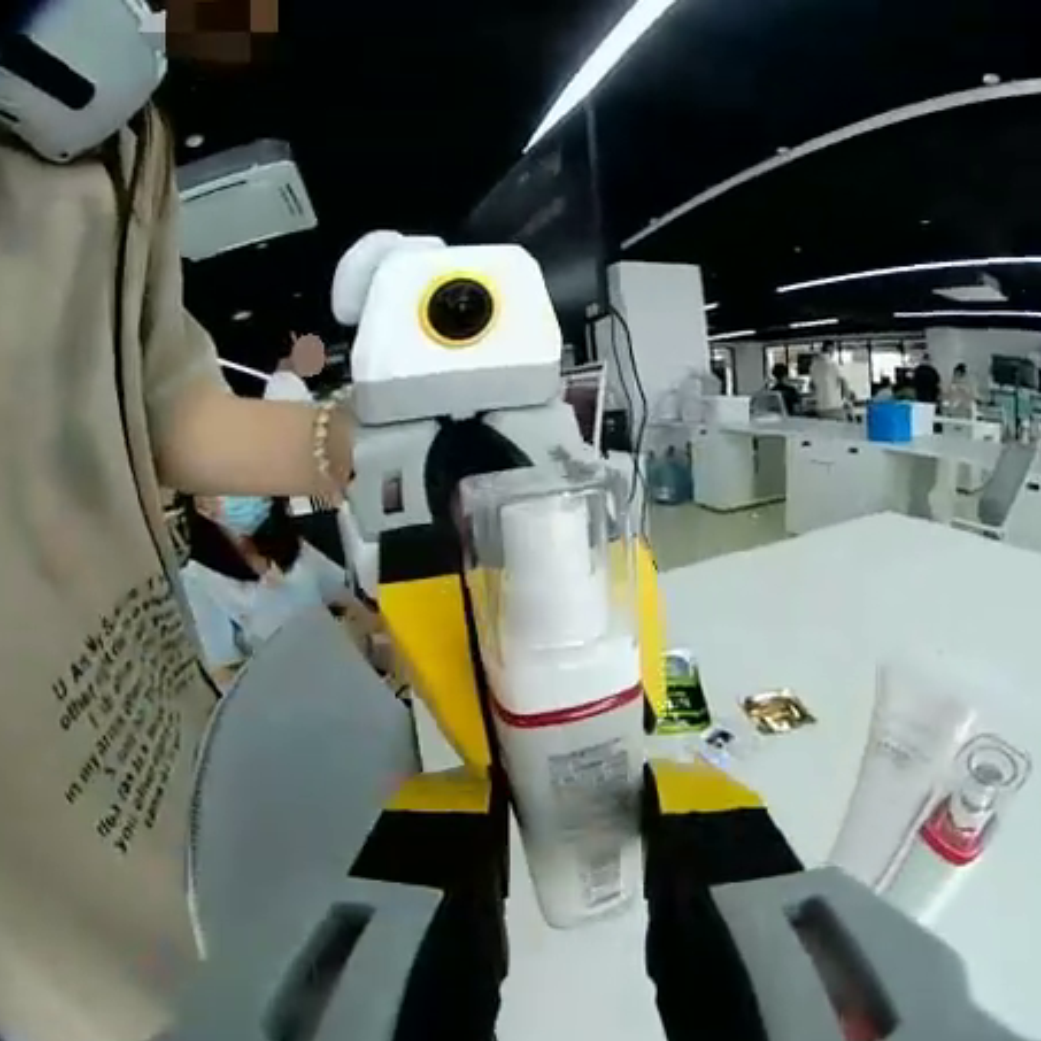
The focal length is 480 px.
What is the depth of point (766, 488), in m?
3.863
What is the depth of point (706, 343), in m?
4.522
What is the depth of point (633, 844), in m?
0.100
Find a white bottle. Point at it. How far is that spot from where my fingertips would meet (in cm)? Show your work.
Where the fingertips would meet: pixel (618, 748), depth ≈ 12.8 cm
White bottle: pixel (550, 541), depth ≈ 8.1 cm
Ahead = object depth − fingertip depth = 8.1 − 12.8 = -4.7 cm
Right of the fingertips ≈ -1.6 cm
Down from the fingertips ≈ -5.7 cm
Straight-line distance = √(ahead² + right² + down²) = √((-4.7)² + (-1.6)² + (-5.7)²) = 7.6 cm
